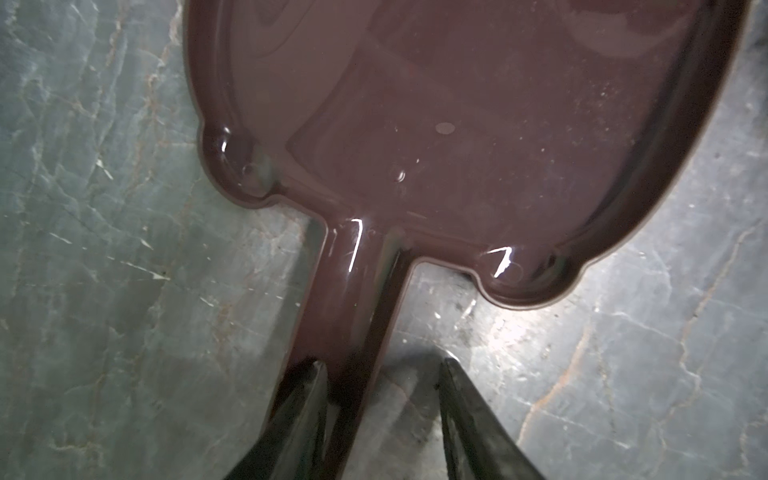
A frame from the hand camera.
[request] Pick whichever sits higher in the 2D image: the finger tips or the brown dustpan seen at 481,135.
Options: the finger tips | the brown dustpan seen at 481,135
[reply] the brown dustpan seen at 481,135
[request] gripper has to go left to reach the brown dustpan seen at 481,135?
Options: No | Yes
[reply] No
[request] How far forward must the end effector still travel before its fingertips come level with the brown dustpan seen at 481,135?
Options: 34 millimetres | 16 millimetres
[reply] 34 millimetres
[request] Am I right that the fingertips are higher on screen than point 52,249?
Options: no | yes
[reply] no
